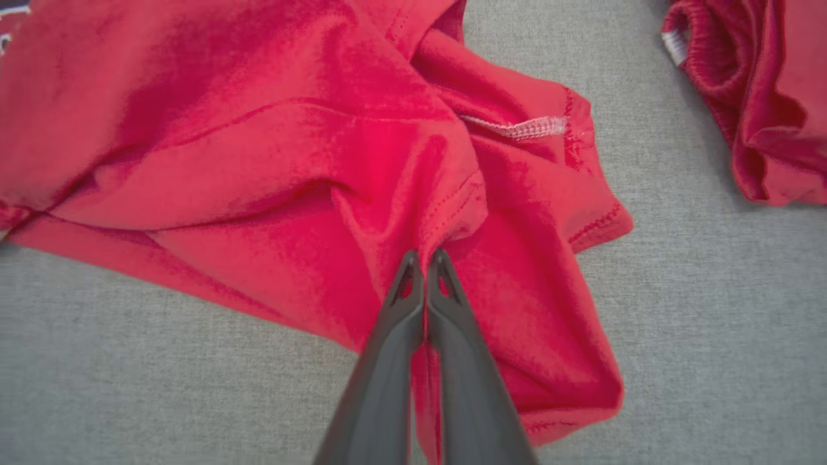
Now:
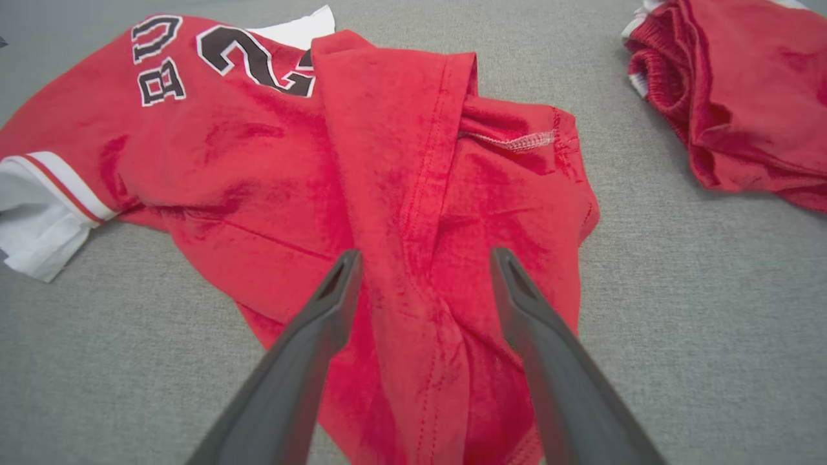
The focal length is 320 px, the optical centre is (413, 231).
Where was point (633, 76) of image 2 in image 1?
[668, 35]
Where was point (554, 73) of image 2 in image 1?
[566, 25]
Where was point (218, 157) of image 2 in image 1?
[111, 173]
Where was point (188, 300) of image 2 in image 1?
[110, 353]
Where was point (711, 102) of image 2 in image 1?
[777, 92]
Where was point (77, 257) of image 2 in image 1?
out of view
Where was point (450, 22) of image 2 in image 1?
out of view
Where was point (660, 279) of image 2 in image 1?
[682, 316]
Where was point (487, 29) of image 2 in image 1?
out of view
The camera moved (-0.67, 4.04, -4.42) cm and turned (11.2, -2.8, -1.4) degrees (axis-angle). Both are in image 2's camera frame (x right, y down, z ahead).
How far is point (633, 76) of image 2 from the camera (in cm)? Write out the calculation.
In image 1: (668, 35)
Lens distortion: too large to triangulate
Depth by eye ≈ 22.3 cm
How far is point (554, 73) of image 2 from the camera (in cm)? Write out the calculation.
In image 1: (566, 25)
Lens distortion: small
Corrected for the turn = (566, 25) rotated by (-11.2, 2.8, 1.4) degrees = (574, 104)
Shift in y = 104 - 73 = 31 px
Pixels from centre = 104 - 231 = -127 px
Depth = (focal length · move down - pixels from centre · move ahead) / shift = (320 · 4.04 - (-127) · (-4.42)) / 31 = (1292.8 - 561.34) / 31 = 731.46 / 31 = 23.6 cm
